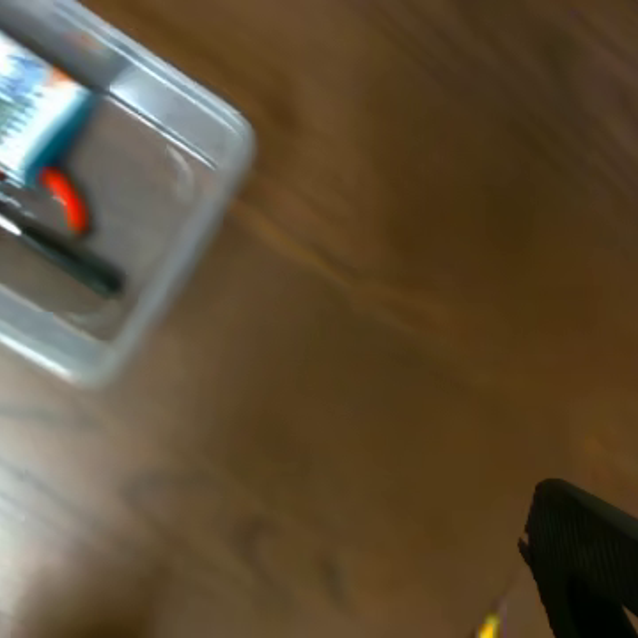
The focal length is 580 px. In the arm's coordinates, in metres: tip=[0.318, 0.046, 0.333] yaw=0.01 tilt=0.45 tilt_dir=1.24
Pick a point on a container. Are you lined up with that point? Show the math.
Container: pixel (199, 178)
Going straight down, the gripper lands at: (173, 360)
Error right in the image: about 0.018 m
Error up in the image: about 0.138 m
Image right, in the arm's axes = (cos(yaw), sin(yaw)) = (cos(0.01), sin(0.01)) = (1.000, 0.010)
Image up, in the arm's axes = (-sin(yaw), cos(yaw)) = (-0.010, 1.000)
Move = error right * image right + error up * image up = 0.018 * (1.000, 0.010) + 0.138 * (-0.010, 1.000) = (0.017, 0.138) m
Goal = tip + move = (0.318, 0.046) + (0.017, 0.138) = (0.335, 0.184) m
Distance to move = sqrt(0.017^2 + 0.138^2) = 0.139 m
Lined up (within 0.02 m)? 0.139 >= 0.02, so no
